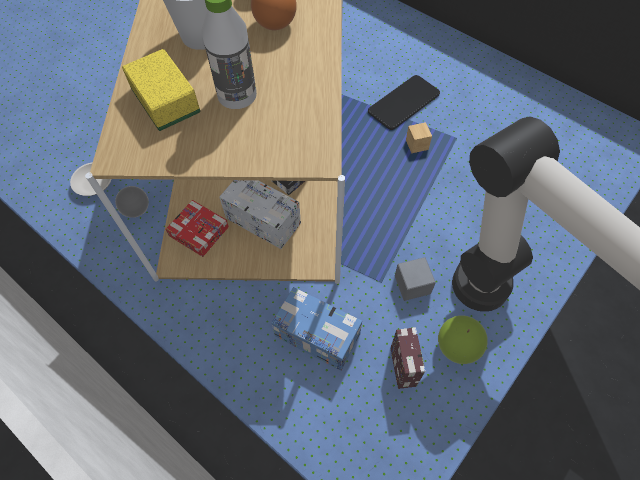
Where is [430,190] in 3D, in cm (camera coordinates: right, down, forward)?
(21.3, -9.5, 102.3)

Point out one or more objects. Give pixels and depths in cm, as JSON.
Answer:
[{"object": "ball", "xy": [132, 201], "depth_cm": 95.6}, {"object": "box", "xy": [261, 210], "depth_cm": 91.0}]

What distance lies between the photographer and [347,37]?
123.8cm

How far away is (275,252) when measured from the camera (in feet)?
3.124

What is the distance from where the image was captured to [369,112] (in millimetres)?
1112

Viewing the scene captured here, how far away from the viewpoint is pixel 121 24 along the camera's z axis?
1270mm

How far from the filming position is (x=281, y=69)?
2.492ft

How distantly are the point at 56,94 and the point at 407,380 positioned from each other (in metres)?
0.954

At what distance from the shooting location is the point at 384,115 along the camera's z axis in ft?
3.627

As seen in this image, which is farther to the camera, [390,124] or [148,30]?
[390,124]

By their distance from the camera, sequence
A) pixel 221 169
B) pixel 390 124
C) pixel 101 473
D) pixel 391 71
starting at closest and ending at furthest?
pixel 101 473
pixel 221 169
pixel 390 124
pixel 391 71

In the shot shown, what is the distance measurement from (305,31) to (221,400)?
0.581 meters

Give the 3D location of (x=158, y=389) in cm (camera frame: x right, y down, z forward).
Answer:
(-51.6, 47.8, 169.7)

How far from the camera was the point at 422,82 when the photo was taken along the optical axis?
3.776ft

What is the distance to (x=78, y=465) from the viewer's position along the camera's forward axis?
0.442 metres

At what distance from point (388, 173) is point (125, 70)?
526mm

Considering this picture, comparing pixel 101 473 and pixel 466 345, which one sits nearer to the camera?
pixel 101 473

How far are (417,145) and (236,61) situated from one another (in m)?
0.493
